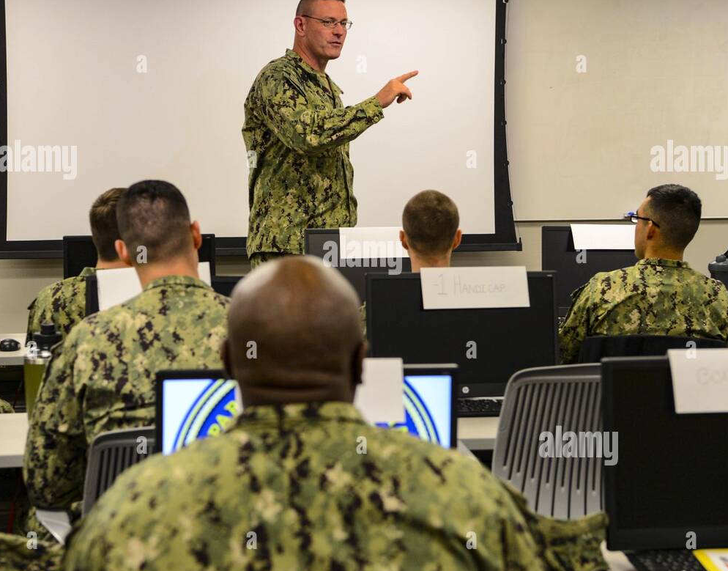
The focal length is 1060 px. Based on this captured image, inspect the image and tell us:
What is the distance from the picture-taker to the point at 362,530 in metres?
1.08

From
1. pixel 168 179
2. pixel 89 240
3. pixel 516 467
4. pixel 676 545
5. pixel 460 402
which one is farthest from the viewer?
pixel 168 179

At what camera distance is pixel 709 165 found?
671cm

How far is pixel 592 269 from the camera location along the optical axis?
4.25 m

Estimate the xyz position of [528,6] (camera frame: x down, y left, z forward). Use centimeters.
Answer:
(-170, -101, 647)

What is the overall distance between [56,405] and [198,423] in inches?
17.9

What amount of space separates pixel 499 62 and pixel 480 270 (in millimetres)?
3803

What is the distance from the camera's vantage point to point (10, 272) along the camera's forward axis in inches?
238

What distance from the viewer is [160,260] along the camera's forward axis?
232cm

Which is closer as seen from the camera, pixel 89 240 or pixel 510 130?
pixel 89 240

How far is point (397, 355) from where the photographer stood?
282cm

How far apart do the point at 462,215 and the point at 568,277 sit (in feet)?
7.27

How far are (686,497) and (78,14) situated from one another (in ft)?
16.7

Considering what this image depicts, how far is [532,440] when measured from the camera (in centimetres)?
235

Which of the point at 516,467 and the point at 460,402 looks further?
the point at 460,402

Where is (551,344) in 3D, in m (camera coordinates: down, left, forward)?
(0.16, -0.52, 2.93)

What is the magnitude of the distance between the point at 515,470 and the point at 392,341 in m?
0.61

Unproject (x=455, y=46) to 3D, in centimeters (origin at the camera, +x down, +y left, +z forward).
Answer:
(-143, -55, 634)

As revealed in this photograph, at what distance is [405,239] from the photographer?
3.23 metres

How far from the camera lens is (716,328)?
3.17 m

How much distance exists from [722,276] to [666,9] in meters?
2.40

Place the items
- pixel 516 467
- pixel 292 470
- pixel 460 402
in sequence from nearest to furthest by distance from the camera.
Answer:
1. pixel 292 470
2. pixel 516 467
3. pixel 460 402

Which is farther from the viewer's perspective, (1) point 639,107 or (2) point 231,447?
(1) point 639,107
